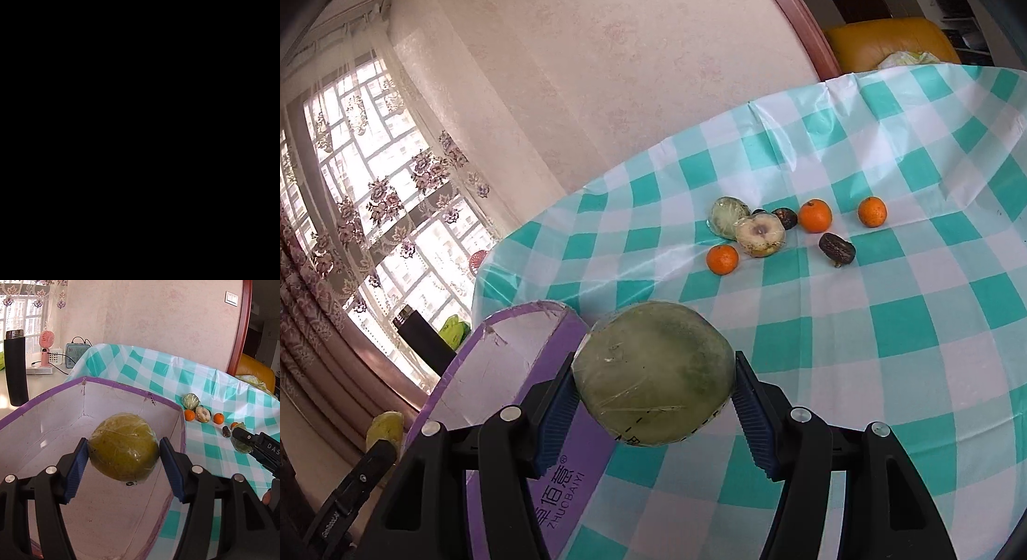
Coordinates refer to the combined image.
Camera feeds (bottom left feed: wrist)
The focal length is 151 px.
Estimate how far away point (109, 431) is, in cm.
11.0
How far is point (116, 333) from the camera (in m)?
0.936
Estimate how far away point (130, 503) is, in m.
0.217
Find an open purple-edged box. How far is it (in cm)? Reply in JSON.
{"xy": [28, 436], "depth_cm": 23.8}
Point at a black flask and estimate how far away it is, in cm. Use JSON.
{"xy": [16, 369], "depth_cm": 31.8}
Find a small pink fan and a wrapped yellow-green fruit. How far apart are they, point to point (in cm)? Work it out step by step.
Small pink fan: at (46, 348), depth ~ 63.3 cm
Wrapped yellow-green fruit: at (123, 447), depth ~ 10.2 cm
Offset across the image ~ 49.0 cm
Depth offset = 63.3 - 10.2 = 53.1 cm
Total distance = sqrt(offset across the image**2 + depth offset**2) = sqrt(49.0**2 + 53.1**2) = 72.3 cm
